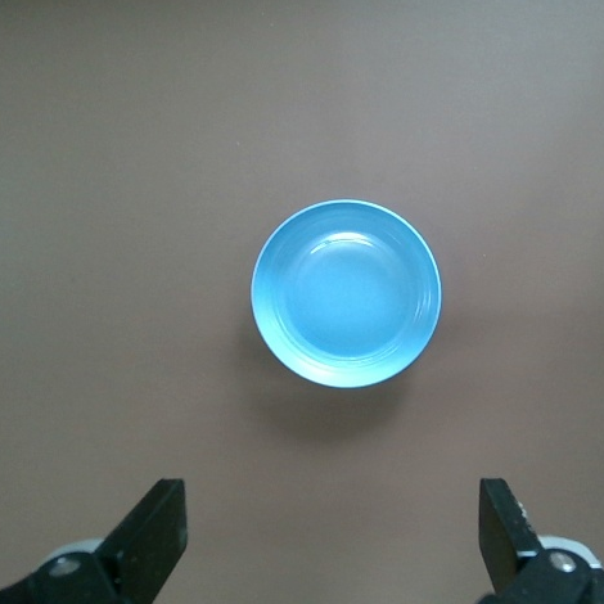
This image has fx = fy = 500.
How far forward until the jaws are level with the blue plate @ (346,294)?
Around 37.8 cm forward.
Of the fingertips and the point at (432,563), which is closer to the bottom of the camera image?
The point at (432,563) is closer to the bottom edge than the fingertips.
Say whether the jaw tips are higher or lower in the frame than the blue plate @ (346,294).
The jaw tips are lower in the frame.
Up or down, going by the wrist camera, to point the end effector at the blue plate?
It has to go up to point at the blue plate.
